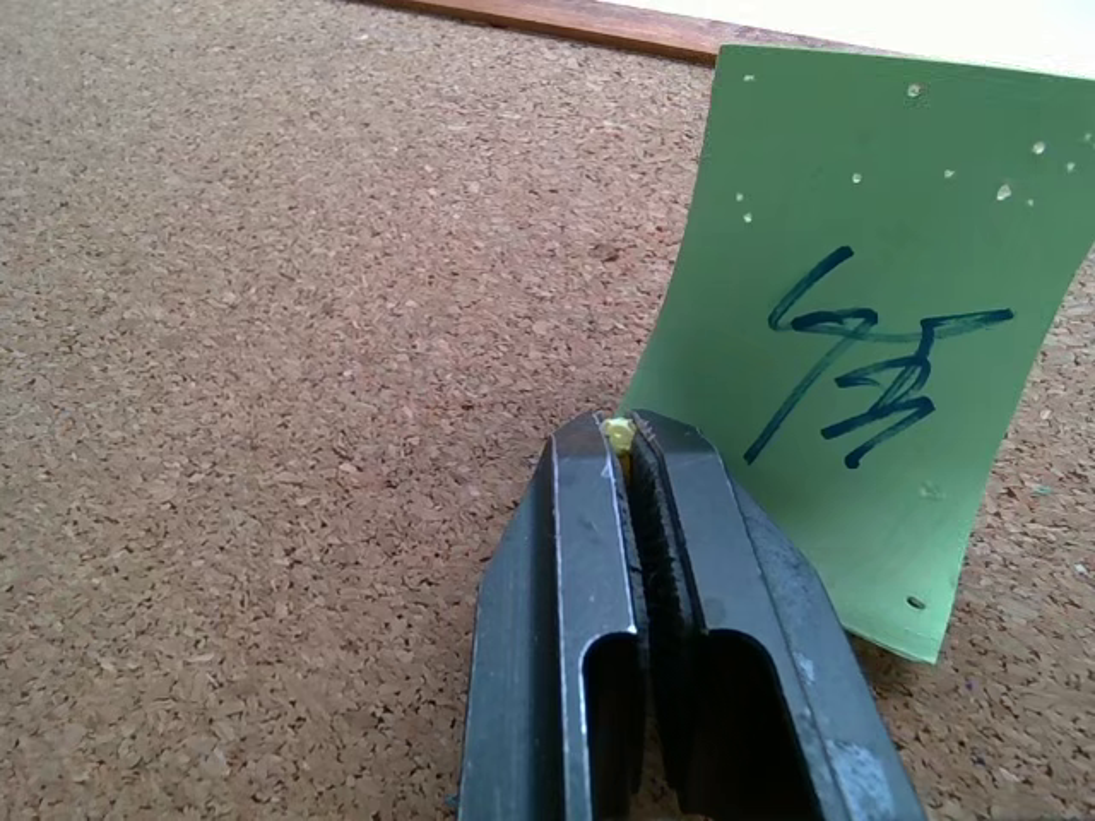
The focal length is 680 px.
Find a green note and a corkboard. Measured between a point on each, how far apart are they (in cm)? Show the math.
Green note: at (892, 221), depth ~ 8.9 cm
Corkboard: at (332, 248), depth ~ 14.0 cm
Offset in the image plane ~ 9.0 cm
Depth offset = 14.0 - 8.9 = 5.1 cm
Straight-line distance = sqrt(offset in the image plane**2 + depth offset**2) = sqrt(9.0**2 + 5.1**2) = 10.3 cm
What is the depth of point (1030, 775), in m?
0.079
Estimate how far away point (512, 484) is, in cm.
10.5
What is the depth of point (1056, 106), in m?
0.081
